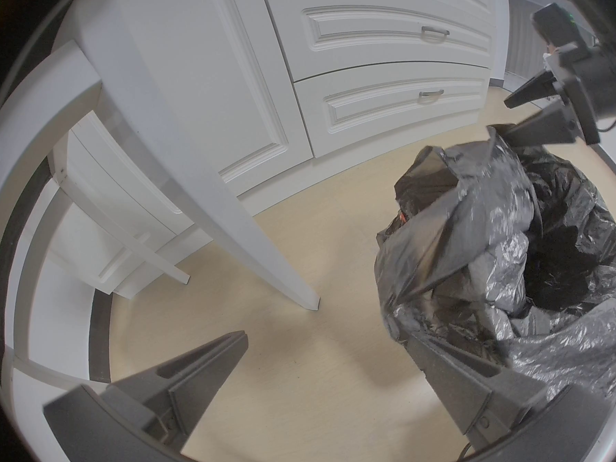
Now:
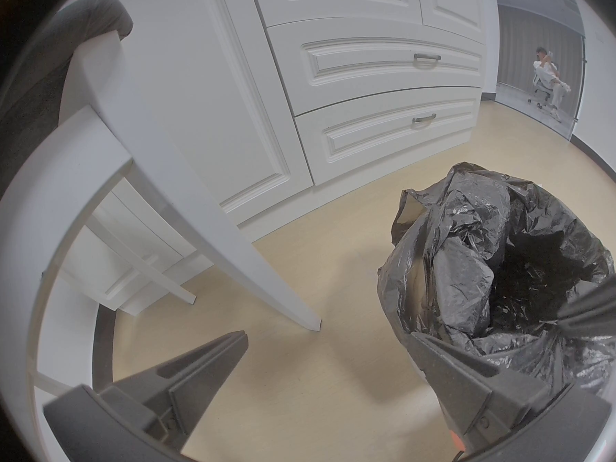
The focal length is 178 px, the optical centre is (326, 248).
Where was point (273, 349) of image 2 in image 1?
[268, 329]
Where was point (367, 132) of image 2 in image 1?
[372, 103]
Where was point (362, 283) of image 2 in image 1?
[363, 260]
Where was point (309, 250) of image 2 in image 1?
[308, 225]
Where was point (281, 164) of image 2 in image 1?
[278, 133]
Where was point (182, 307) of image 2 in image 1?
[177, 287]
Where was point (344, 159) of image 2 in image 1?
[347, 130]
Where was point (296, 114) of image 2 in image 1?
[295, 80]
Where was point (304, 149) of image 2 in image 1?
[304, 118]
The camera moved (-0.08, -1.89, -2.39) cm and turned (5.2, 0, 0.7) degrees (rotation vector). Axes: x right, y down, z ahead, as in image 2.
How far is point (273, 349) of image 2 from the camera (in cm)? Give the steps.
Same point in image 1: (268, 329)
Lens distortion: too large to triangulate
Depth by eye ≈ 31.8 cm
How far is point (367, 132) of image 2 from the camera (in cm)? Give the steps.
Same point in image 1: (372, 103)
Lens distortion: too large to triangulate
Depth by eye ≈ 40.3 cm
